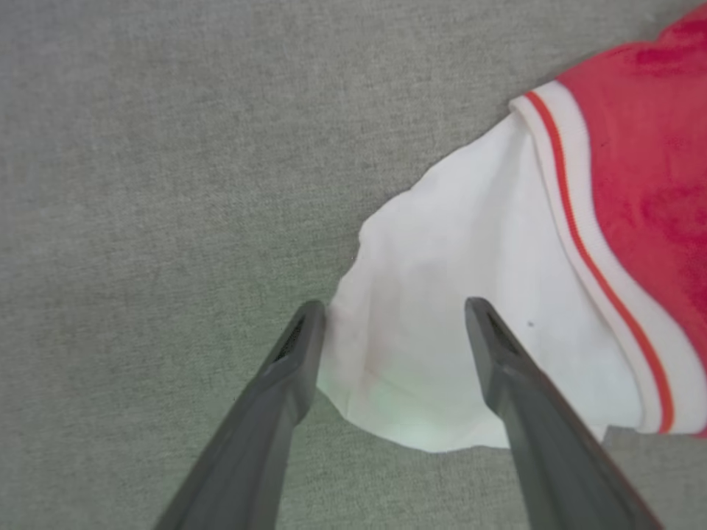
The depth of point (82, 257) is 5.7 in.
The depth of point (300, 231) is 5.3 in.
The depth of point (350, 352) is 4.8 in.
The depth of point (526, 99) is 4.8 in.
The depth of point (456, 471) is 5.3 in.
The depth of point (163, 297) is 5.5 in.
